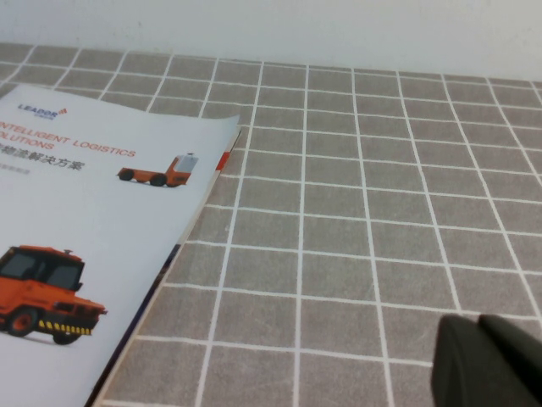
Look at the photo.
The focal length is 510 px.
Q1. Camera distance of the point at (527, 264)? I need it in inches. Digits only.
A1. 13.8

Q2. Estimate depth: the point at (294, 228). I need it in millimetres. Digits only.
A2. 361

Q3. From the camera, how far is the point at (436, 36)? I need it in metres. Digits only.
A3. 0.535

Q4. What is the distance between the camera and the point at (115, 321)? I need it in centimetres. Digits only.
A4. 29.0

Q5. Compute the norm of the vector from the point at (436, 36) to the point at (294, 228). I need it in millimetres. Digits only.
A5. 303

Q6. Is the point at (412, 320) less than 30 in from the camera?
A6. yep

